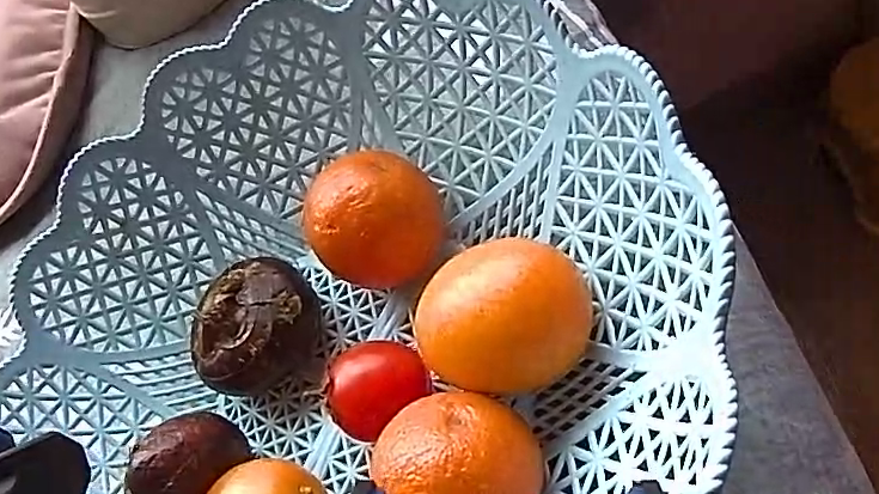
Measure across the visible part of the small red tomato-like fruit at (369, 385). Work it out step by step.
Actual size ≈ 2.7 cm
Edge pixels: (333, 417), (412, 349)
Size in the image = √((412 - 333)² + (417 - 349)²) = 104 px
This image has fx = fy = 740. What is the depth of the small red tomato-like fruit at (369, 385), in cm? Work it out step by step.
Distance = focal length · actual size / size in the image = 740 · 2.7 / 104 = 19.2 cm
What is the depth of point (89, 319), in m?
0.22
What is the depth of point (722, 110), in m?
0.95
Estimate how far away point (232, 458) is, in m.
0.19
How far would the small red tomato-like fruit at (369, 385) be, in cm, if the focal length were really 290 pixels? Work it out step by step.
Distance = focal length · actual size / size in the image = 290 · 2.7 / 104 = 7.5 cm
